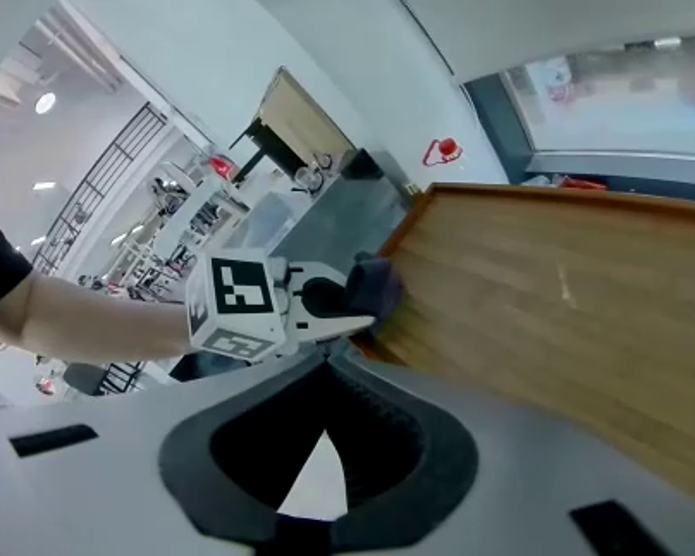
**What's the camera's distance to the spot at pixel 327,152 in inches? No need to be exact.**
20 in

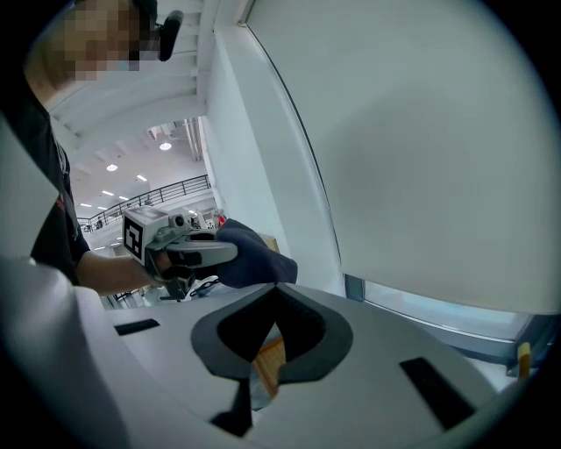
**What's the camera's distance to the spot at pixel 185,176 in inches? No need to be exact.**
223 in

